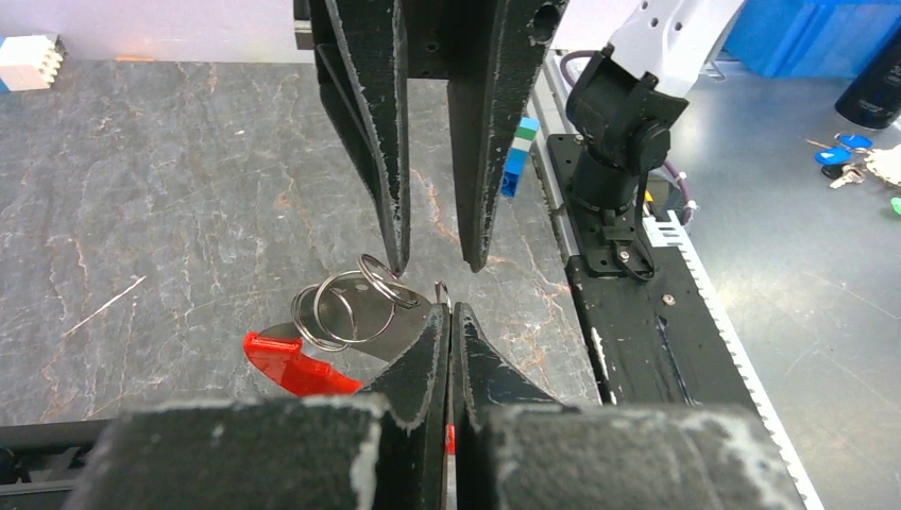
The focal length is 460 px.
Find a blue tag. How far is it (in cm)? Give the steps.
Position in the image: (836, 154)
Edge pixels: (816, 155), (850, 155)
Size in pixels = 850 − 816 = 34 px
True size ≈ 4.2 cm
Distance from the camera = focal length × true size ÷ size in pixels = 460 × 4.2 ÷ 34 = 56.8 cm
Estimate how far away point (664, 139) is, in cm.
36.7
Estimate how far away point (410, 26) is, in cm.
15.3
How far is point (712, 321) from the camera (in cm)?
40.0
